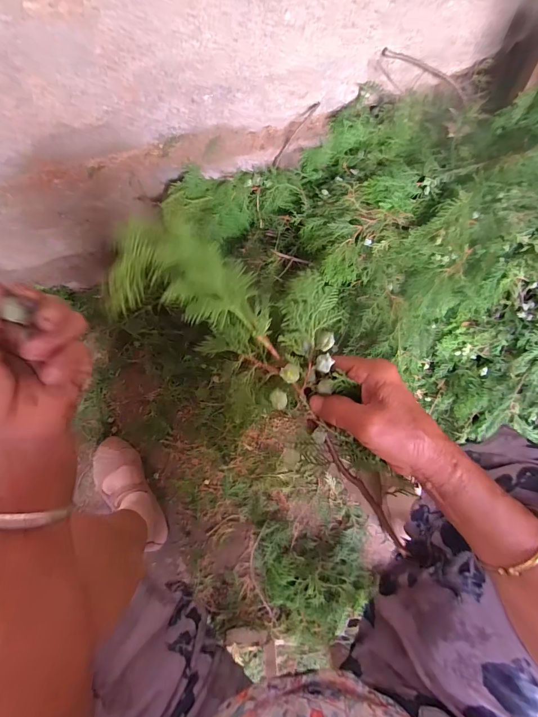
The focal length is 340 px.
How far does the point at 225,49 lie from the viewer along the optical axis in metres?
0.508

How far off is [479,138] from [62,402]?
736 millimetres

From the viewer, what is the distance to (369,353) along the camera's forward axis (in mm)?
645

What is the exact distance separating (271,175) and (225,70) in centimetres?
17.2

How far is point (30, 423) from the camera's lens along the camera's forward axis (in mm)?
225

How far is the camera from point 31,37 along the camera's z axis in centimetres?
44.4

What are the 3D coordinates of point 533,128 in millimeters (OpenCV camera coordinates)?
(440, -383, 568)

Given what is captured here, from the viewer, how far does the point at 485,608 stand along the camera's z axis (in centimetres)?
30.2

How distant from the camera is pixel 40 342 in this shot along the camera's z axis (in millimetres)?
224

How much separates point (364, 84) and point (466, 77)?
0.209 m

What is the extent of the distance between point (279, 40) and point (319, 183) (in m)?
0.221

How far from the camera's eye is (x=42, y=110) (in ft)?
1.699

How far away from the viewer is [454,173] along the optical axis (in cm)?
59.2

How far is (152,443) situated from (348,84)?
2.597 ft

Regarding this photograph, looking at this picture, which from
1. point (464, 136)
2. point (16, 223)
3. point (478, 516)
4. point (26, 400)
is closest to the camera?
point (26, 400)

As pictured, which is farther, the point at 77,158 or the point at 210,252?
the point at 77,158

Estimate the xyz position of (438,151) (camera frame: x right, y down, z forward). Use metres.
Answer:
(0.303, -0.369, 0.609)

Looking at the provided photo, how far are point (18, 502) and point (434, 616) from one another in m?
0.389

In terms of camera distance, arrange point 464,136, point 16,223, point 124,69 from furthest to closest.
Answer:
point 16,223 > point 464,136 > point 124,69

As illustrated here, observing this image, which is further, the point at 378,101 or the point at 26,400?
the point at 378,101

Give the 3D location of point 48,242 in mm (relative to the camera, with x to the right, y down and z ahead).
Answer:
(-473, -250, 733)

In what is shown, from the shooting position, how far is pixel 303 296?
27.7 cm

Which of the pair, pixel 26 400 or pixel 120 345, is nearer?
pixel 26 400
